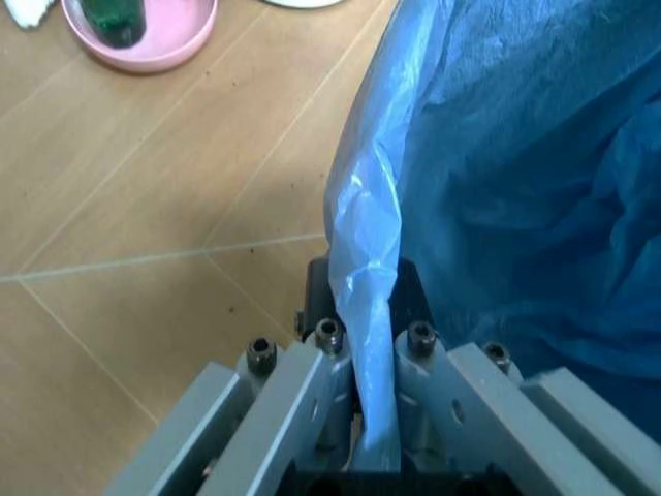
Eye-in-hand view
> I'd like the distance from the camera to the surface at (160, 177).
Roughly 447 millimetres from the viewpoint.
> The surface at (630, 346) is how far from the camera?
Roughly 195 millimetres from the viewpoint.
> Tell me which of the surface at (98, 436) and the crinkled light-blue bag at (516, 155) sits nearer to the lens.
The crinkled light-blue bag at (516, 155), I think.
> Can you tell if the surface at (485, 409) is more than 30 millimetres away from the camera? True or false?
true
